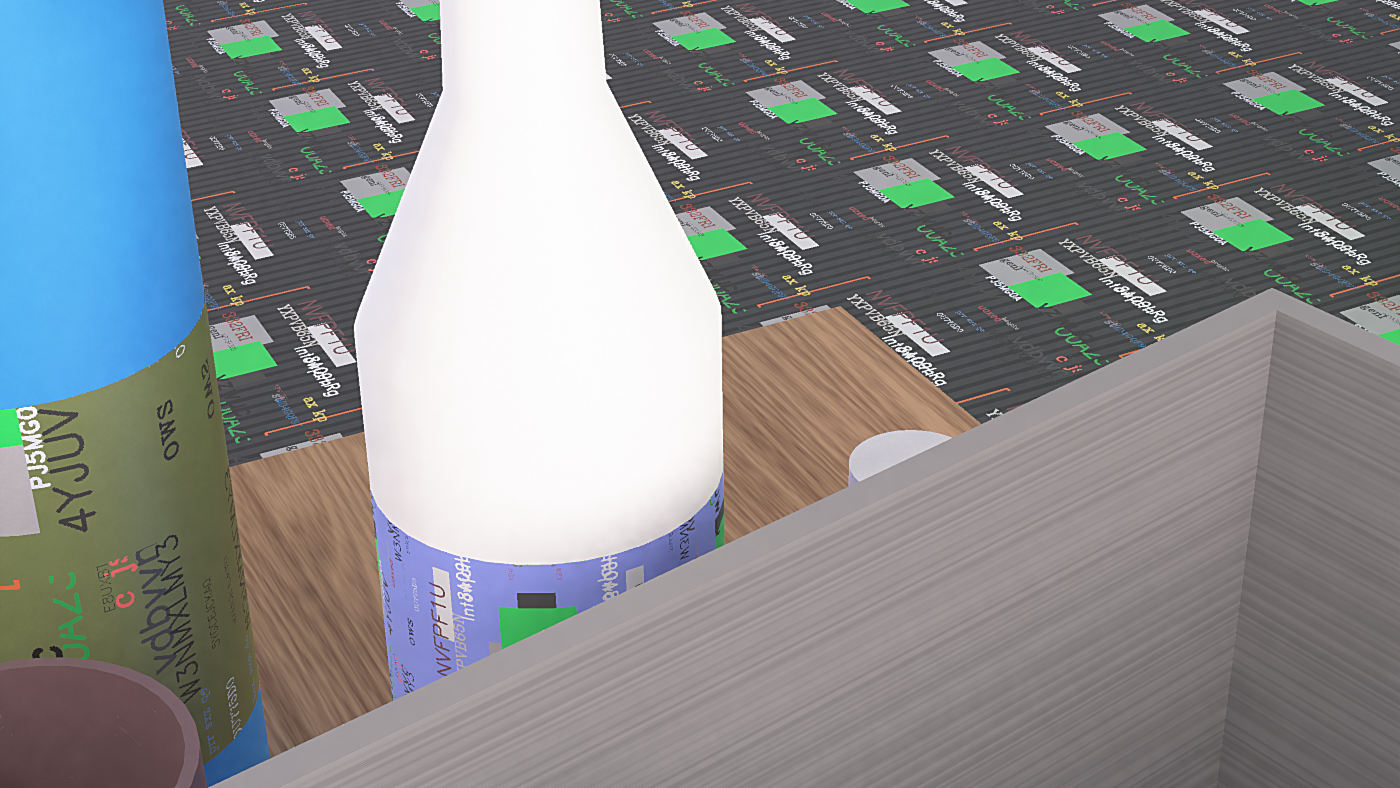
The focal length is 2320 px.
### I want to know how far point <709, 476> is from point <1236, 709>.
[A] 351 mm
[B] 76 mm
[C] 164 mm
[C]

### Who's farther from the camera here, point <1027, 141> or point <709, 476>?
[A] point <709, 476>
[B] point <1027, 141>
[B]

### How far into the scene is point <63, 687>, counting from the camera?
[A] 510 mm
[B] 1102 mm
[A]

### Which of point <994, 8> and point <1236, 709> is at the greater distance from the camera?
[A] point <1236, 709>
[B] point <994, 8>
[B]

